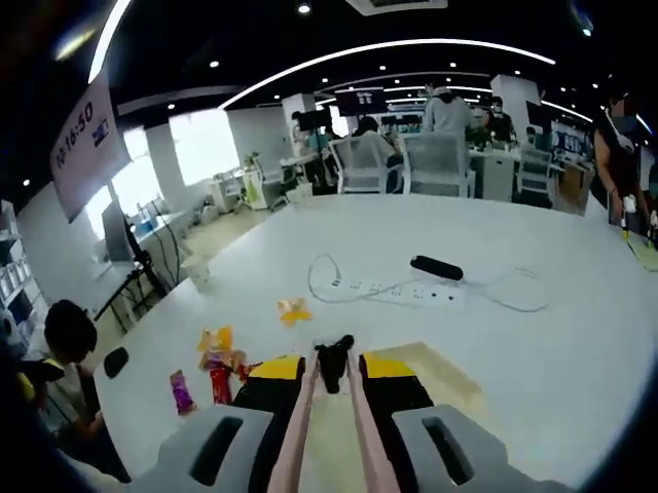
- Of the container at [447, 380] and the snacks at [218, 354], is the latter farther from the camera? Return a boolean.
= True
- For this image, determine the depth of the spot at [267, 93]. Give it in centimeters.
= 444
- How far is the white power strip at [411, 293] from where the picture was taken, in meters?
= 0.39
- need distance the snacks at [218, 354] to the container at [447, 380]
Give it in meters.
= 0.36
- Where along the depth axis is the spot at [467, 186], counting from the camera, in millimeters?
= 1338
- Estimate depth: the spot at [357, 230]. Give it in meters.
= 0.66
